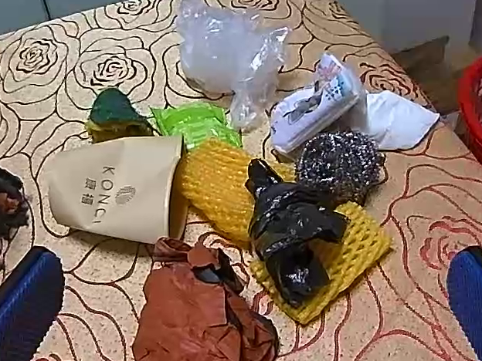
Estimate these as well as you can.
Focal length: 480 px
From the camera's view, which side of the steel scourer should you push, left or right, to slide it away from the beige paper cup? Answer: left
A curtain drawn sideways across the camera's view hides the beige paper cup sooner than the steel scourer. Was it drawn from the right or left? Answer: left
